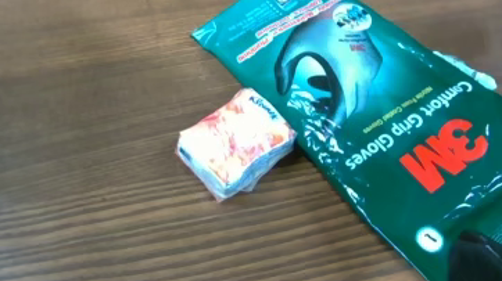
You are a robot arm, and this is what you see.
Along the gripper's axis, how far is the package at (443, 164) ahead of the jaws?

Still 197 mm.

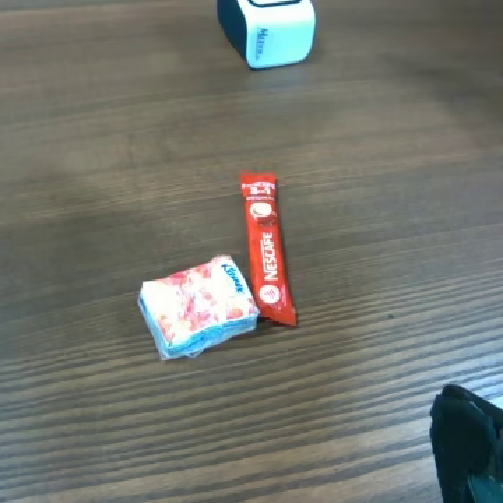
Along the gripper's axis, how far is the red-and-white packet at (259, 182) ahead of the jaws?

Still 322 mm.

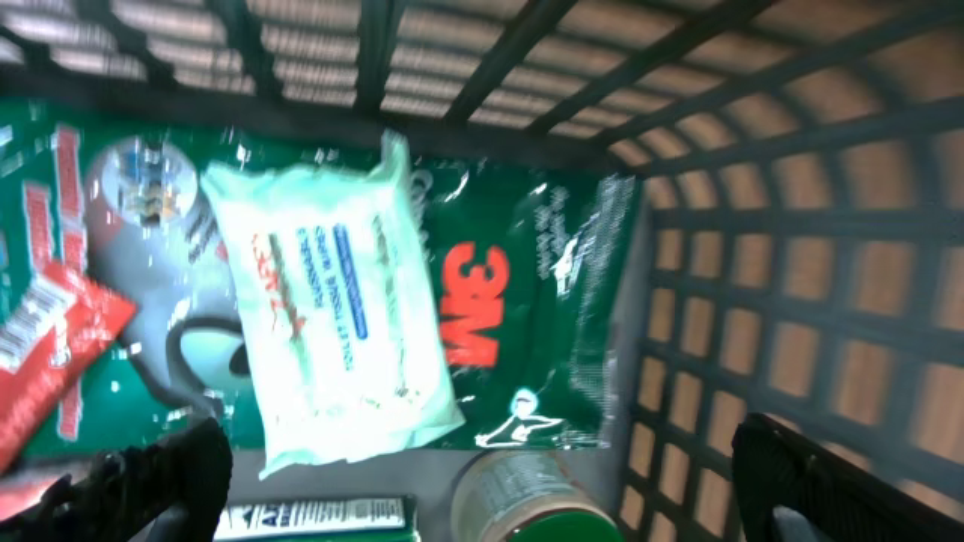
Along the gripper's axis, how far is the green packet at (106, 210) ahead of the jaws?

Still 98 mm.

